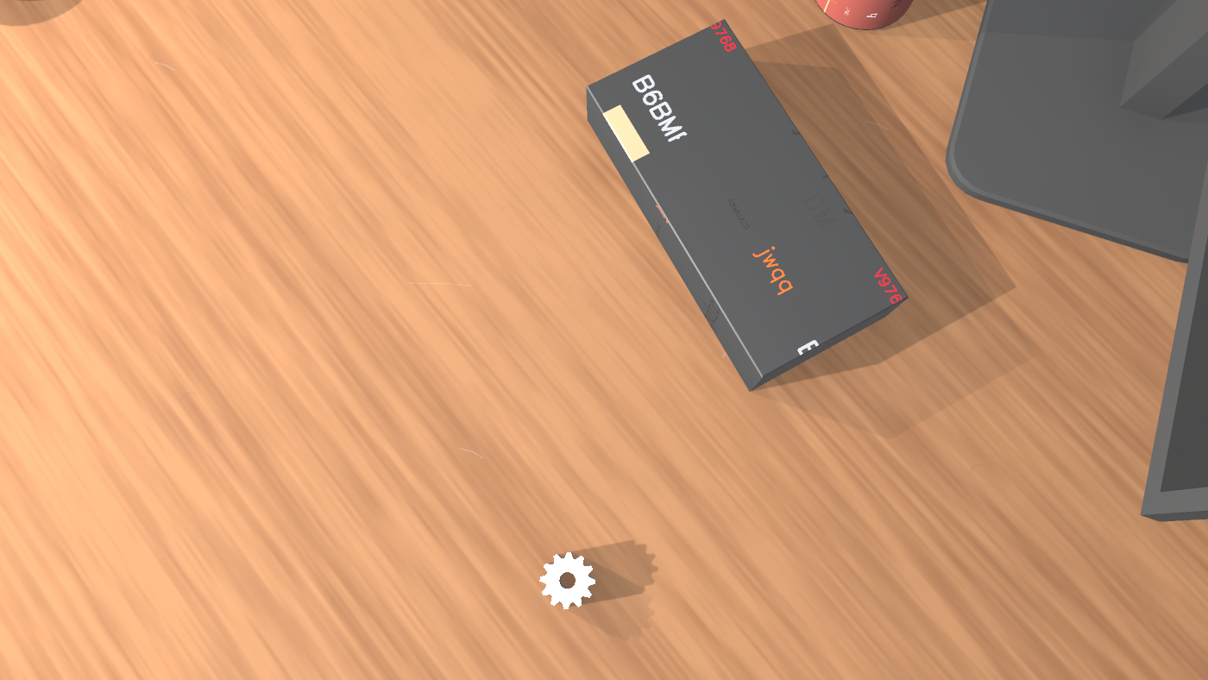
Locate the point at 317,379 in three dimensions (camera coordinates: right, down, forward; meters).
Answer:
(-0.163, 0.022, 0.483)

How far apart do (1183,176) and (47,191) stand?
679 millimetres

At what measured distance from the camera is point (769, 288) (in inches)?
17.87

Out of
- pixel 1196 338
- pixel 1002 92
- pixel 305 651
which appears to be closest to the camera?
pixel 1196 338

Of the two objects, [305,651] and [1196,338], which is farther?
[305,651]

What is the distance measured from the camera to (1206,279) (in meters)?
0.350

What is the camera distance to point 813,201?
0.466 meters

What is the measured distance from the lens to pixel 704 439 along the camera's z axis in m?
0.475

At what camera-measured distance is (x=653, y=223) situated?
0.494m

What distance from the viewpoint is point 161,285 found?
49.6 cm

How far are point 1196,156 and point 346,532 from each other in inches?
21.26

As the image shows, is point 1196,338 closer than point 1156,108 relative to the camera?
Yes

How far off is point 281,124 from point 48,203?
14.5cm

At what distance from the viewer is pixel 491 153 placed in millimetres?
517

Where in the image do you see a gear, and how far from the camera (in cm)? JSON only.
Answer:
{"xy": [557, 586], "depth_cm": 43.7}

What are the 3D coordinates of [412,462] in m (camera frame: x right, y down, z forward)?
(-0.106, 0.068, 0.471)

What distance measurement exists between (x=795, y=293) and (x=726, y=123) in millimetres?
105

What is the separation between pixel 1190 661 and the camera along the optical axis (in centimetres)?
44.6
